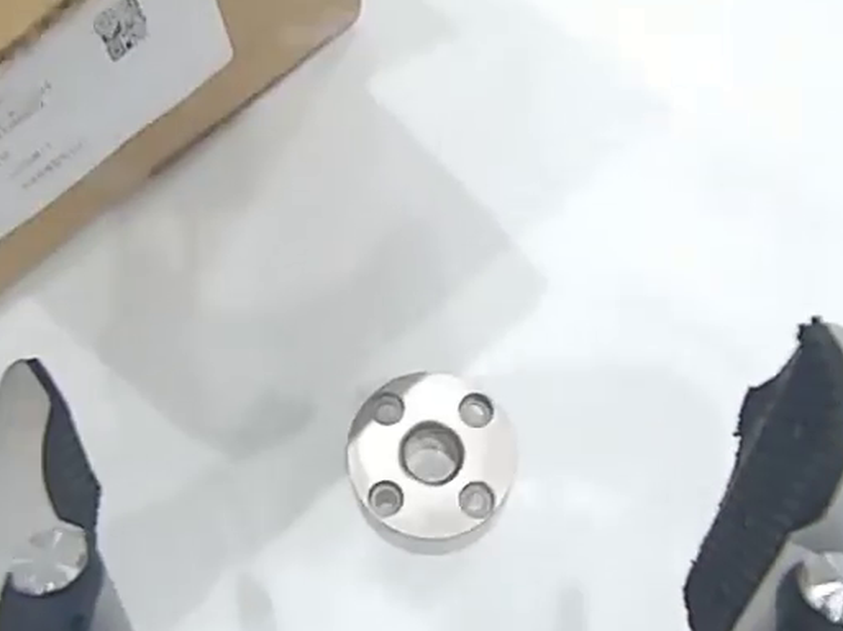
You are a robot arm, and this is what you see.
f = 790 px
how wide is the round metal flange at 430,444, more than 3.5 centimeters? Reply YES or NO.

YES

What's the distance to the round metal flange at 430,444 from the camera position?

about 26.7 centimeters

